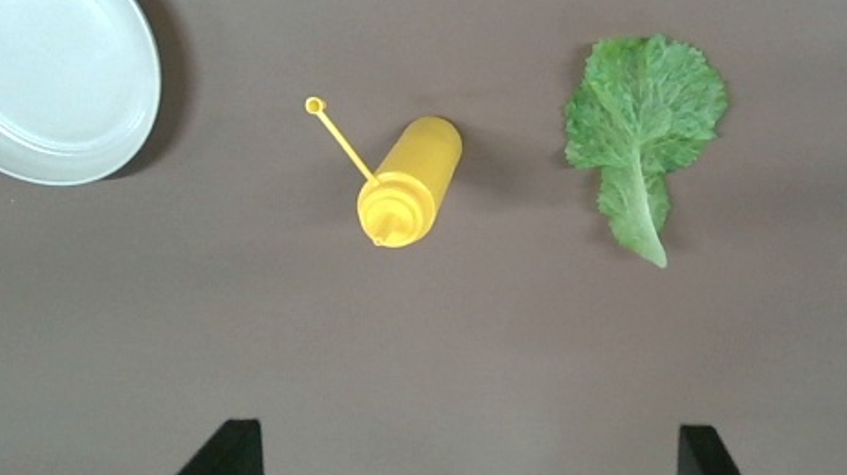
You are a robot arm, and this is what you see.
Input: What distance separates the lettuce at [646, 118] from the camera? Reply in plain English.
Output: I'd say 52.0cm.
Input: Should the TCP slide left or right to align with the lettuce at [646, 118]? Reply in plain English.
Output: Right, no doubt.
Input: Vertically, in the gripper's view, how far is the lettuce at [646, 118] from the jaws' center line? Reply in plain English.
Output: Nudge it 6.5cm up.
